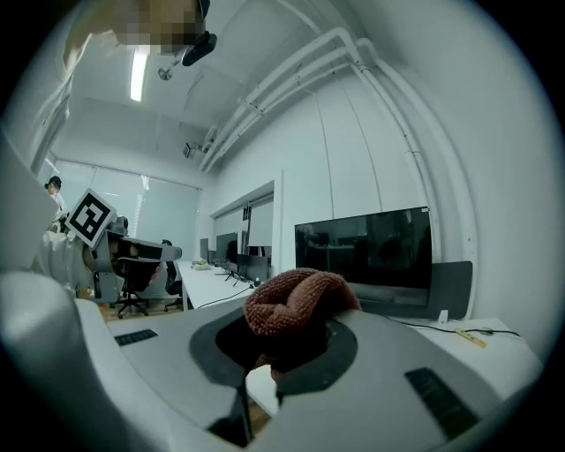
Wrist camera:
- Is the bunched rust-brown cloth seen at (x=299, y=299) located more distant from the camera compared to the spot at pixel (x=285, y=229)? Return a boolean.
- False
- Which lies at the greater depth: the spot at pixel (x=370, y=163) or the spot at pixel (x=300, y=112)?
- Comparing the spot at pixel (x=300, y=112) and the spot at pixel (x=370, y=163), the more distant object is the spot at pixel (x=300, y=112).
- How far does the camera sit from the spot at pixel (x=204, y=183)? Give it in millimetres.
- By my estimate, the spot at pixel (x=204, y=183) is 2756 mm from the camera.
- The spot at pixel (x=262, y=217): more than 820 mm from the lens or not? Return a boolean.
- True
- Depth of the spot at pixel (x=200, y=249) from the viewer? Give it in millimetres.
- Relative to the camera, the spot at pixel (x=200, y=249) sits at a depth of 2362 mm.
